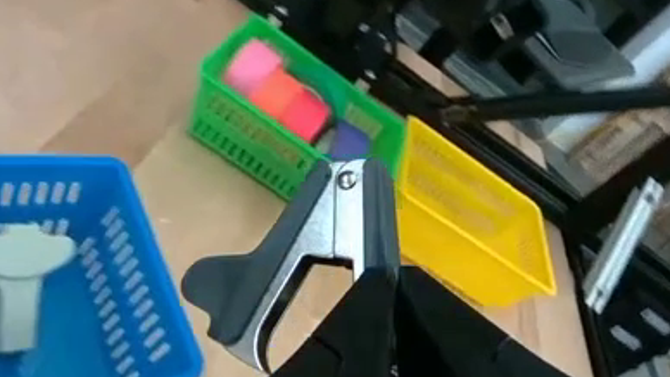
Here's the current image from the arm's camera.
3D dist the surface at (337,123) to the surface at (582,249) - 396 mm
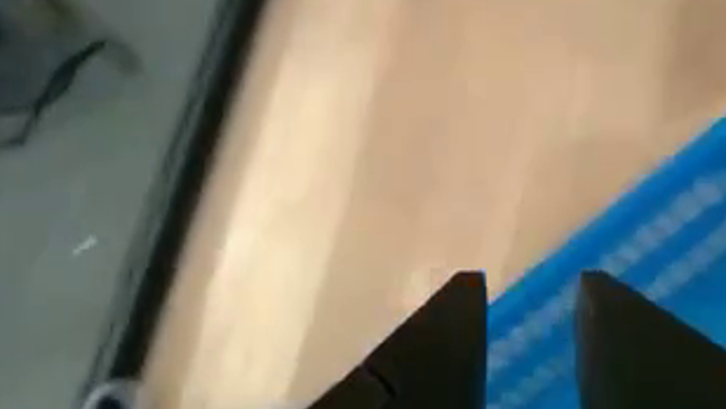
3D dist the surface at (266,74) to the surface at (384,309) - 169 mm
